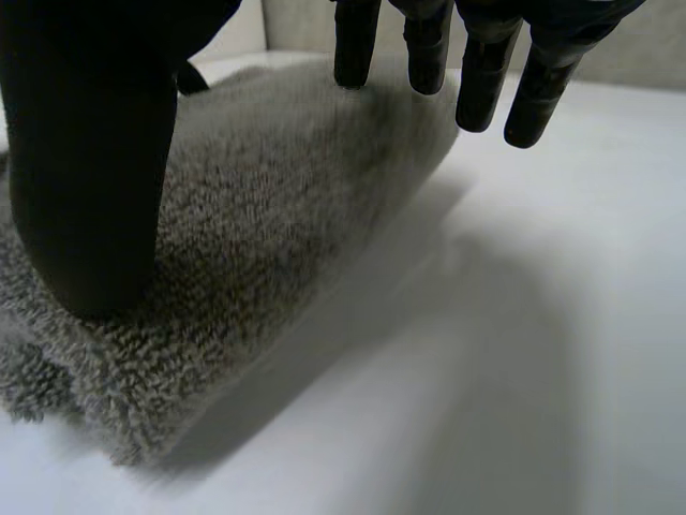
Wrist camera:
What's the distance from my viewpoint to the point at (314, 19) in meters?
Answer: 0.780
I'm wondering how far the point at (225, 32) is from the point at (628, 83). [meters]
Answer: 0.660
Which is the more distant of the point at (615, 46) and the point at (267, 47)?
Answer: point at (267, 47)
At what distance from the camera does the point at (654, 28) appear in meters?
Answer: 0.483
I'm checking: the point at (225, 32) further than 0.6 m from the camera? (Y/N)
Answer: Y.
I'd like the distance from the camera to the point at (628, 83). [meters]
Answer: 0.518
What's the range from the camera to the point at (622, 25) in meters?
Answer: 0.500
